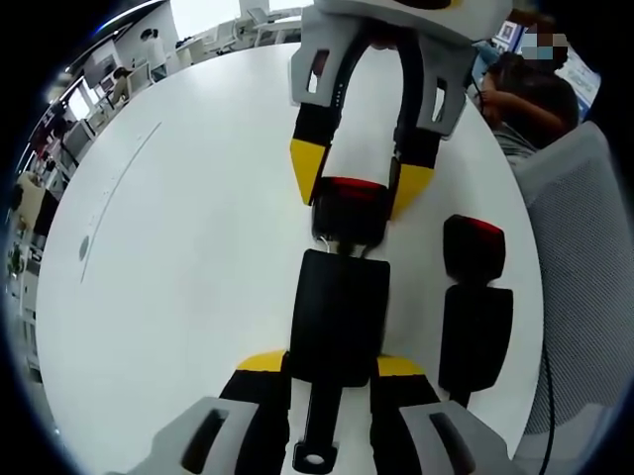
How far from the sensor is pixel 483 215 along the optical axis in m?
0.166

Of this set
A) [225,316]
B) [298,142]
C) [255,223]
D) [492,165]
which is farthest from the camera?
[492,165]

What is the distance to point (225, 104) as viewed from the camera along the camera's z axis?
0.723 feet

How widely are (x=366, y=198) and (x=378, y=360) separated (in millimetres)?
102

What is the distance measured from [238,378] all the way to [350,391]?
3.16 inches

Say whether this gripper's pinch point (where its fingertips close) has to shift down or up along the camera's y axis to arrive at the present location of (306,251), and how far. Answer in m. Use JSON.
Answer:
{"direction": "up", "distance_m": 0.059}

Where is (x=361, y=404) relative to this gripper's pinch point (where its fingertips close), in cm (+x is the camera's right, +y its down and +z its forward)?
(2.0, 4.5, 0.0)

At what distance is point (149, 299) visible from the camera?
134 millimetres

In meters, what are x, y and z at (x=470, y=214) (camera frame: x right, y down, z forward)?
(0.136, -0.037, 0.165)

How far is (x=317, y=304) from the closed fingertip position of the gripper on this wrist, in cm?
3.3

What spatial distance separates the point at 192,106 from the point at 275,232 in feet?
0.982

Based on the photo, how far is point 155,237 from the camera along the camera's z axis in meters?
0.153

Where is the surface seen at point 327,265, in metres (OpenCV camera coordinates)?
(0.000, 0.007, 0.117)

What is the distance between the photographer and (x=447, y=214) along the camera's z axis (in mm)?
164

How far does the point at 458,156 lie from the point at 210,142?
0.287m

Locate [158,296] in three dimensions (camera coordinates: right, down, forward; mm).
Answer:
(-146, 37, 136)

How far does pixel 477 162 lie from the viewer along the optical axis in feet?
0.624

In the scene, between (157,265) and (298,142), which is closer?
(298,142)

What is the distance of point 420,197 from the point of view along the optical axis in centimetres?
16.8

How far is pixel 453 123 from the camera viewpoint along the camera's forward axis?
0.091 meters

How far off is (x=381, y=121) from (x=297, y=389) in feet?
0.887

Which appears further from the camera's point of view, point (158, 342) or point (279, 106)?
point (279, 106)

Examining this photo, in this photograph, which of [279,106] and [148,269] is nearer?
[148,269]

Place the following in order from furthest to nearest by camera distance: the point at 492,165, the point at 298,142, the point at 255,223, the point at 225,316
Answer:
1. the point at 492,165
2. the point at 255,223
3. the point at 225,316
4. the point at 298,142

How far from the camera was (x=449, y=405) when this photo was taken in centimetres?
5.0

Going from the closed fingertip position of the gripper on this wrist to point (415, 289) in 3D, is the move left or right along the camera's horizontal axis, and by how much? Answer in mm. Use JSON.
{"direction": "right", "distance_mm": 61}
